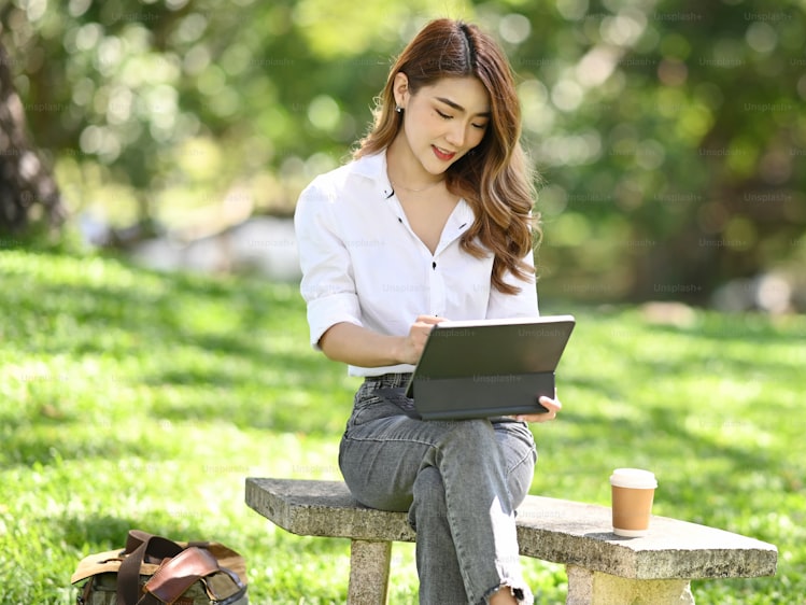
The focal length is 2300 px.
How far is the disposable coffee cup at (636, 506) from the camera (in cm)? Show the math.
Opposite edges: (633, 468), (633, 536)
True span ≈ 17.8 cm
Span in pixels = 536 - 468 = 68 px
Depth = focal length · true span / span in pixels = 2300 · 17.8 / 68 = 602.1 cm
